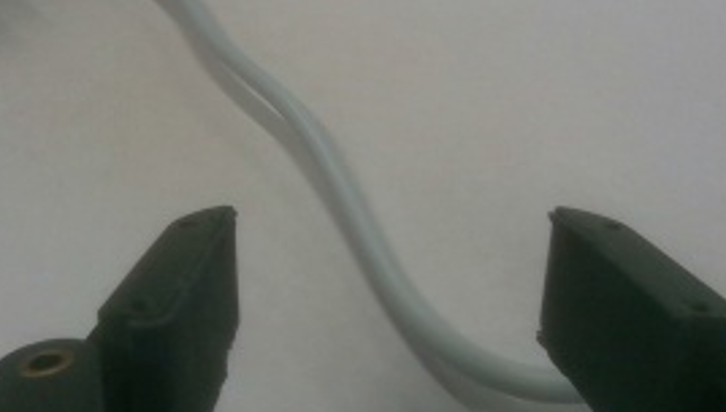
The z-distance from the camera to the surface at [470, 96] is 23 cm.
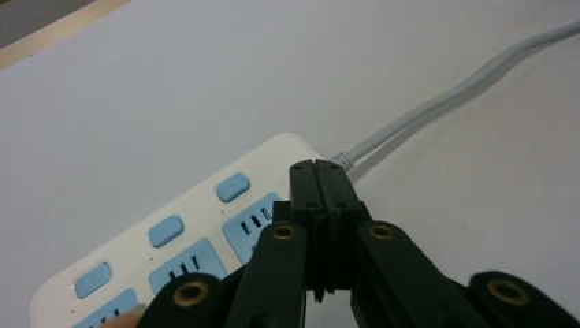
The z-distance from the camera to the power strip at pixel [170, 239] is 16 cm.
